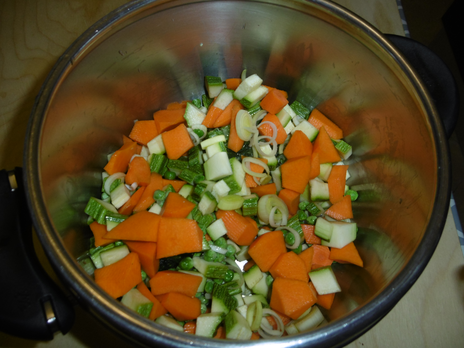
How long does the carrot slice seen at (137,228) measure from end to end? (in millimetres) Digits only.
35

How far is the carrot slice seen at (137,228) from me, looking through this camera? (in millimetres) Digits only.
245

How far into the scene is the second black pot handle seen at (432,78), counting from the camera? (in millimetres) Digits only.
258

